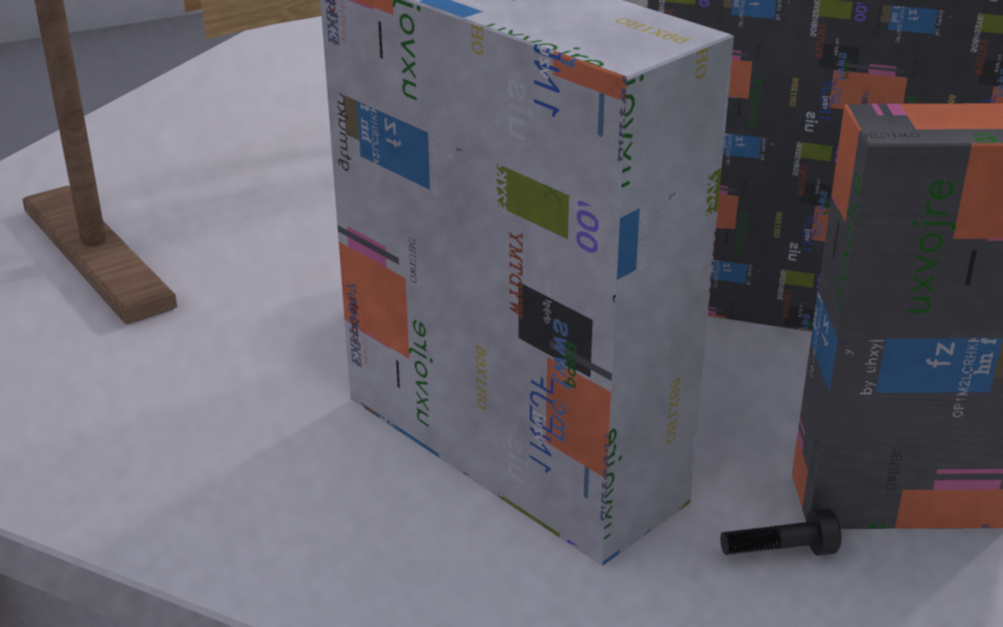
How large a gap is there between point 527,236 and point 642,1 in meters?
0.641

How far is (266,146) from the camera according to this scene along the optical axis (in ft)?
2.977

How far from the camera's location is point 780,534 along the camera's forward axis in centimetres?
55.4

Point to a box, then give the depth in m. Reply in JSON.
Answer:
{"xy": [532, 244], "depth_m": 0.511}

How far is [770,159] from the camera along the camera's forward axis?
66.6 cm

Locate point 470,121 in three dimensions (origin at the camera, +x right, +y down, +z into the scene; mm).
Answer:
(-12, -73, 510)

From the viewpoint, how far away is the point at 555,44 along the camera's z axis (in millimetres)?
469

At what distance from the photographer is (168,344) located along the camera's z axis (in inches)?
27.59

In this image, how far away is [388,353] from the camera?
2.021 ft

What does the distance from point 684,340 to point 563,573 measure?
0.359ft

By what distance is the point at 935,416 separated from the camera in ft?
1.786

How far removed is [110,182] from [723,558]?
0.494 meters

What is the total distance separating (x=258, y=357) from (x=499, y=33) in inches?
10.77

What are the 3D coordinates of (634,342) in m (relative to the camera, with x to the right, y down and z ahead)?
(0.050, 0.011, 0.508)

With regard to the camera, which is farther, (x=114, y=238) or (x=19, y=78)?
(x=19, y=78)

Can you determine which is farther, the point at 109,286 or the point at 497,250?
the point at 109,286

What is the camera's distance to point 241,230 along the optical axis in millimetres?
806
